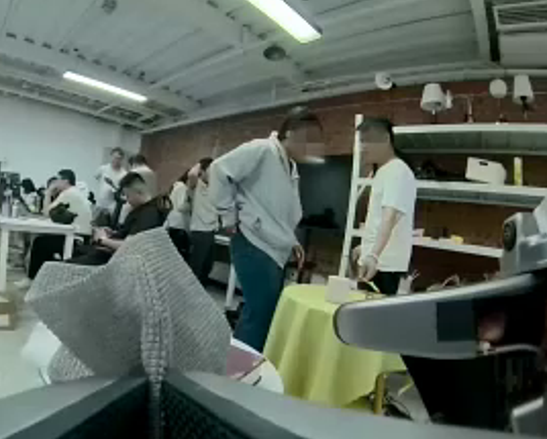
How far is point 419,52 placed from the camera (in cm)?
301.9

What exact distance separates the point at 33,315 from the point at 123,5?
290.4cm

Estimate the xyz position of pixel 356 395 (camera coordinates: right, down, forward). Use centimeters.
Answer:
(29.6, 55.5, 98.1)

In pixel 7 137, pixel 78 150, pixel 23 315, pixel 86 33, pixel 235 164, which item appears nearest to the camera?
pixel 235 164

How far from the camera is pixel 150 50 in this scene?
3171 mm

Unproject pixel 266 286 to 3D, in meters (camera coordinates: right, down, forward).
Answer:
(-0.028, 0.343, 1.611)

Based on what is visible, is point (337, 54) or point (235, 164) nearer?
point (235, 164)

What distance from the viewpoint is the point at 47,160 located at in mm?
4122

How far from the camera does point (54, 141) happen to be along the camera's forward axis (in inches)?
164.40

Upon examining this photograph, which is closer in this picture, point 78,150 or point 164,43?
point 164,43

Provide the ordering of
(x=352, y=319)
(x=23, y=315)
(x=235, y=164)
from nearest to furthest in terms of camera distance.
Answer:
(x=352, y=319) < (x=235, y=164) < (x=23, y=315)

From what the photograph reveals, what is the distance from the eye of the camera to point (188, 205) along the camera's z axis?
3.44 metres

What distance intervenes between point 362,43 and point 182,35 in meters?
1.84

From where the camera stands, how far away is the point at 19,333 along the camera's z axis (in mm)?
1468

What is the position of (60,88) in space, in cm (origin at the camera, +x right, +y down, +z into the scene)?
(-302.3, -203.8, 362.7)

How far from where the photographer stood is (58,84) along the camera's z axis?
3523 mm

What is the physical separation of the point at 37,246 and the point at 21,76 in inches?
108.97

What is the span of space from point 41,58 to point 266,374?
4.09 metres

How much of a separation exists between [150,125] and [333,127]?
3.33 meters

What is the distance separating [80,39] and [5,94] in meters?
2.16

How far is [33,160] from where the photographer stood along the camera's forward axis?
393.2 cm

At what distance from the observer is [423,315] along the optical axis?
0.507 feet

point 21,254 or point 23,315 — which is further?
point 21,254
